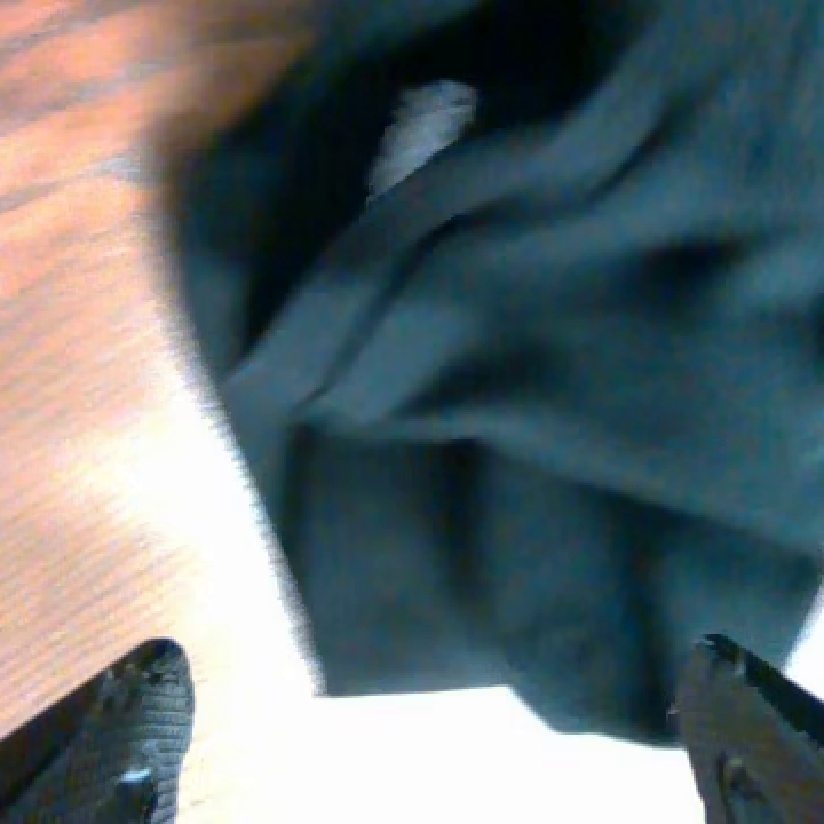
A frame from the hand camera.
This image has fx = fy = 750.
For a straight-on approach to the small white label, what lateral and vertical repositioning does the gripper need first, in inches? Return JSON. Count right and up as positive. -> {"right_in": -0.1, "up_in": 2.2}
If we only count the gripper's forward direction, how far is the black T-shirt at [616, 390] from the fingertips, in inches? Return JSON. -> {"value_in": 5.1}
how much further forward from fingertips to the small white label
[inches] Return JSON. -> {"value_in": 5.0}
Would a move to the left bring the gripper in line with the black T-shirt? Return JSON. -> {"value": false}
